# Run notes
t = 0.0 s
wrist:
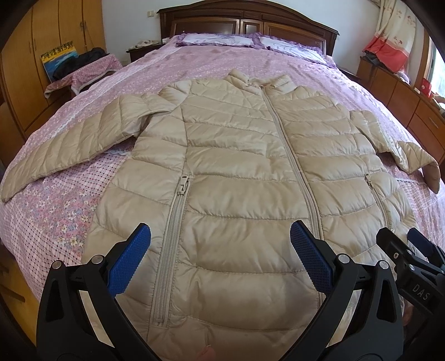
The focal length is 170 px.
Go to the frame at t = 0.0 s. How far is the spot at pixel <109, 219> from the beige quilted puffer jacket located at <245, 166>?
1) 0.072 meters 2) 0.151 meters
2)

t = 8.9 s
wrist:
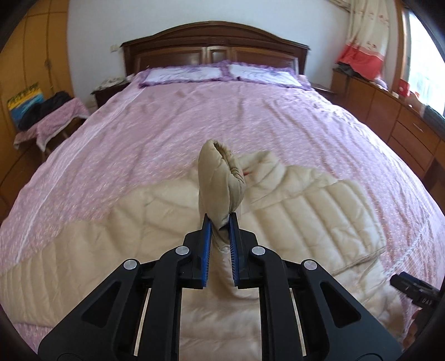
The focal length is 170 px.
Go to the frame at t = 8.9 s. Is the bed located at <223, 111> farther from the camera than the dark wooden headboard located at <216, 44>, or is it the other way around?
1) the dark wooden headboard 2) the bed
1)

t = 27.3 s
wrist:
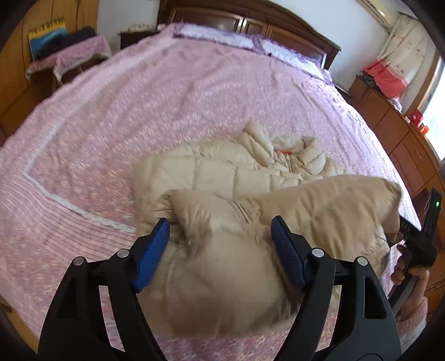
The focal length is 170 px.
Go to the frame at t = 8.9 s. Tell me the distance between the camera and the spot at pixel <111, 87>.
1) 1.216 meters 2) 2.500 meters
1)

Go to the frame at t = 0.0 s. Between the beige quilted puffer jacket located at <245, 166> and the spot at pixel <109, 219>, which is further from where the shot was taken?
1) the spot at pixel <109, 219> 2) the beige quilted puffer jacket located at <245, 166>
2)

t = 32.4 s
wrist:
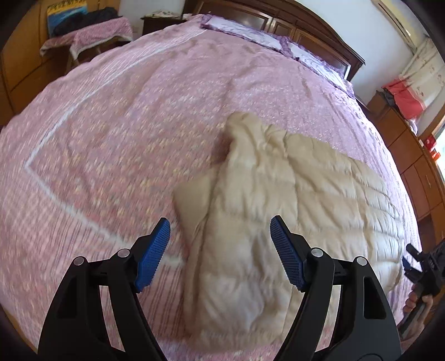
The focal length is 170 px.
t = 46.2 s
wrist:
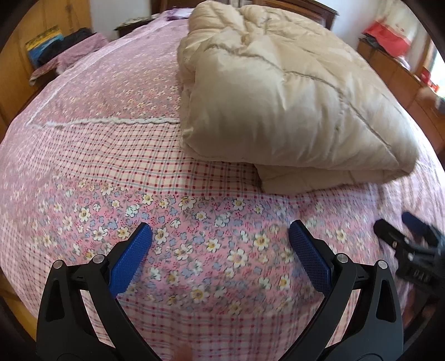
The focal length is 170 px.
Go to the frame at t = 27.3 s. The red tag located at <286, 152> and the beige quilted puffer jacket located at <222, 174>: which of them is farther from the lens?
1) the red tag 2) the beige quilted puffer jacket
1)

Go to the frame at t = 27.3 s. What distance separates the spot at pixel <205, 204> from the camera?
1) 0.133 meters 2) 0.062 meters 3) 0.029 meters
1)

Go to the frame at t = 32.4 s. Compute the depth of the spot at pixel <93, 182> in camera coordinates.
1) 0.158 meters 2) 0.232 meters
1)

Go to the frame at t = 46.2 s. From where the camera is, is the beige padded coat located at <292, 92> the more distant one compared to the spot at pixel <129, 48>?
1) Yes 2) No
2)

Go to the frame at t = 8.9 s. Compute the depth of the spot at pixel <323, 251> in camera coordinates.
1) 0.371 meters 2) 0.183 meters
2)

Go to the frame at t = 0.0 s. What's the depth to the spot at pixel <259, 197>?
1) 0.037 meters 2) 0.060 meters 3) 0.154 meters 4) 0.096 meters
3)

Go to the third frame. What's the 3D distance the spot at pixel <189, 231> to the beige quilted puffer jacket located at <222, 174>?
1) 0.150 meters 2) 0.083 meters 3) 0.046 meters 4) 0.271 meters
2)

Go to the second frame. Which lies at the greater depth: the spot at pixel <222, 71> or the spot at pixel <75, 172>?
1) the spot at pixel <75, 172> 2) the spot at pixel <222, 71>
2)

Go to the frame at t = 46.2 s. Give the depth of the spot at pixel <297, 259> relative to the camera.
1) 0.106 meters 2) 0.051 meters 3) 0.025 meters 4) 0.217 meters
1)

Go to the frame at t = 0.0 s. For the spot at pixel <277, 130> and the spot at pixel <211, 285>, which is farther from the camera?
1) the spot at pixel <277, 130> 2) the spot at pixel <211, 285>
1)

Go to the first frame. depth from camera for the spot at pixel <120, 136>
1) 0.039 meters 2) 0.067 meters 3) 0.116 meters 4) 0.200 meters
4)

